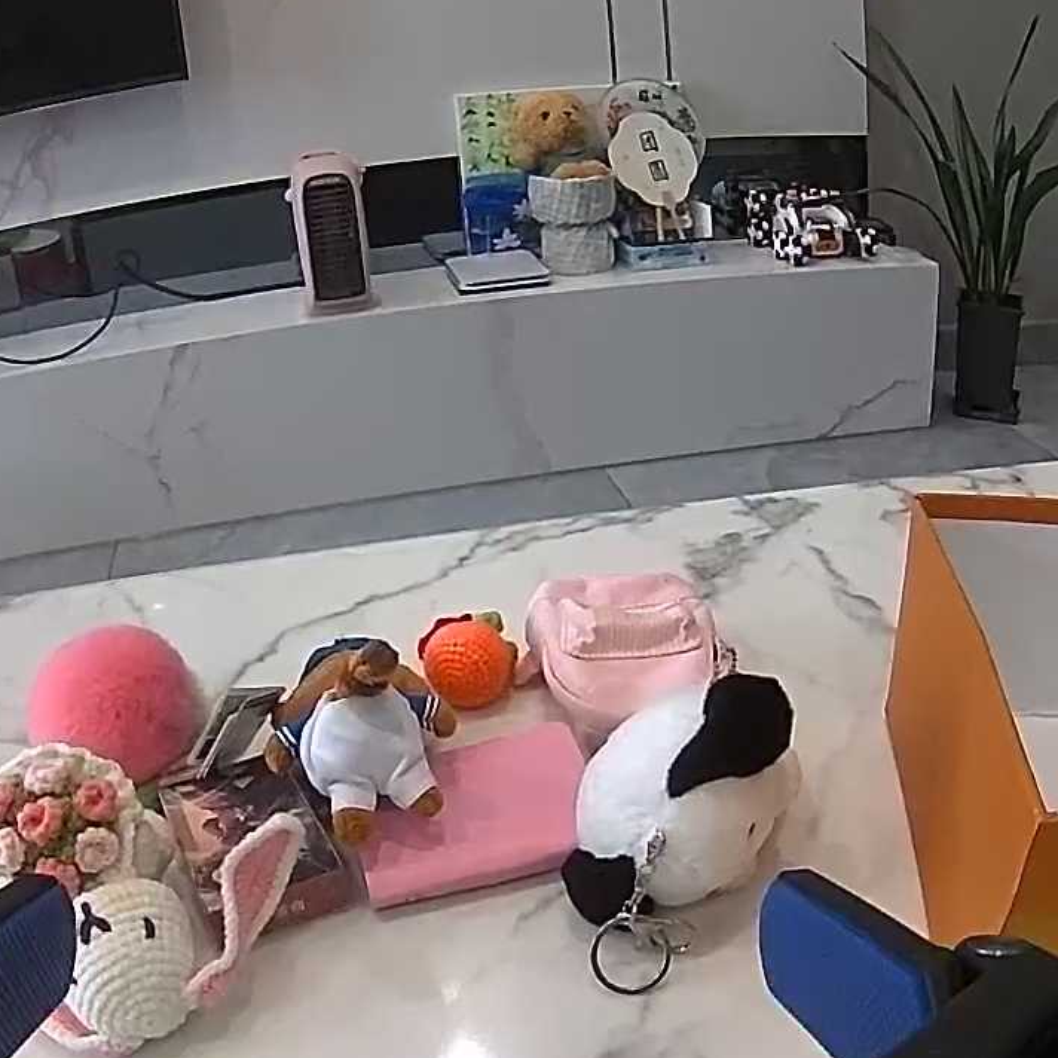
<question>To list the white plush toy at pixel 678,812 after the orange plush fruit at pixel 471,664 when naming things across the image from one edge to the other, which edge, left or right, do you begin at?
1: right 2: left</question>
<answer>2</answer>
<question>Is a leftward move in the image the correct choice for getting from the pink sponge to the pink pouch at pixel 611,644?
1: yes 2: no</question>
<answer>2</answer>
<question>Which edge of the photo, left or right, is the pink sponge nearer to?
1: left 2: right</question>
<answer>1</answer>
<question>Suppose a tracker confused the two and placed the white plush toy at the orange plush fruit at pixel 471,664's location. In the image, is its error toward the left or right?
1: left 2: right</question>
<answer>1</answer>
